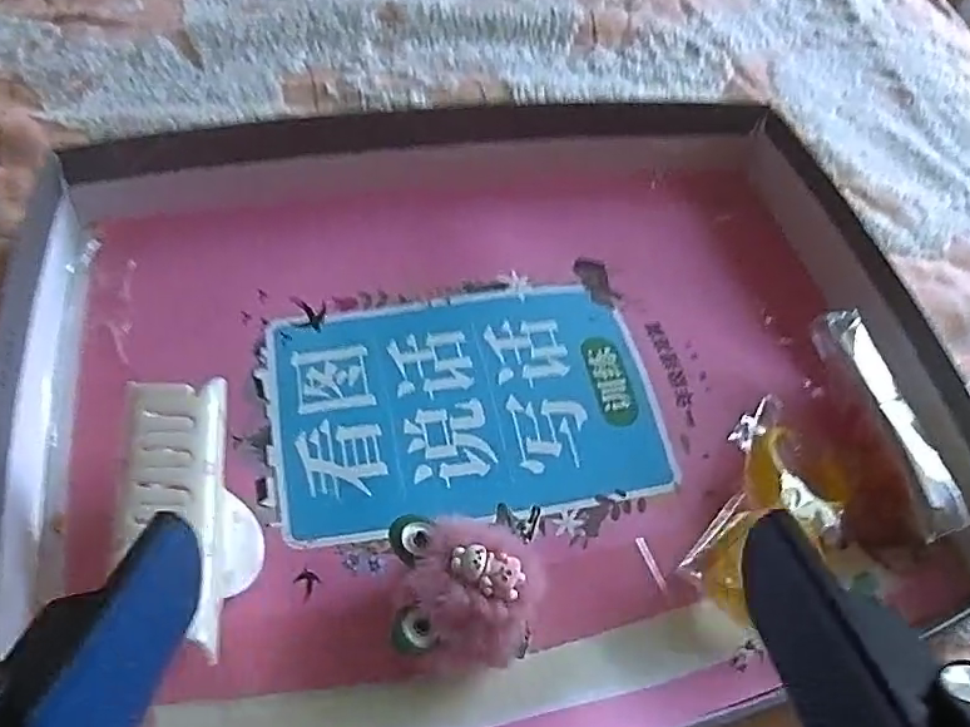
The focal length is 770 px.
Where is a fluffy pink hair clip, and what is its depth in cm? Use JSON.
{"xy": [470, 591], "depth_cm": 17.6}
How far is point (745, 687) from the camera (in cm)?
19.0
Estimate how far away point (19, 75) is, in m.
0.333
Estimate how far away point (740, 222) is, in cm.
31.5
